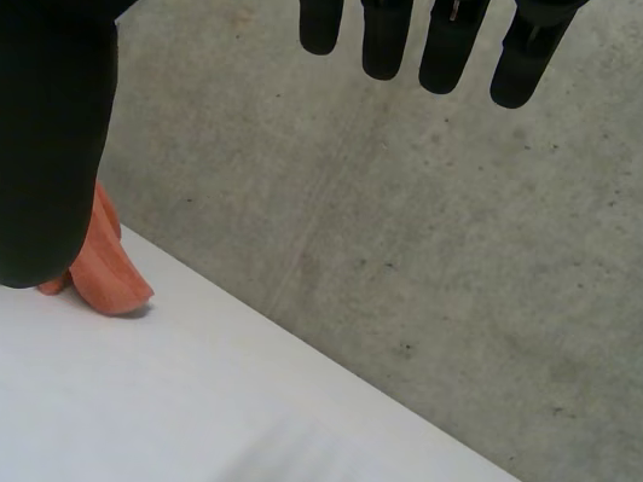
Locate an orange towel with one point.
<109, 269>
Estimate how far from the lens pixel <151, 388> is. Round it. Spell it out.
Forty-six centimetres.
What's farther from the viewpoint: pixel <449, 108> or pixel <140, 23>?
Pixel <140, 23>.
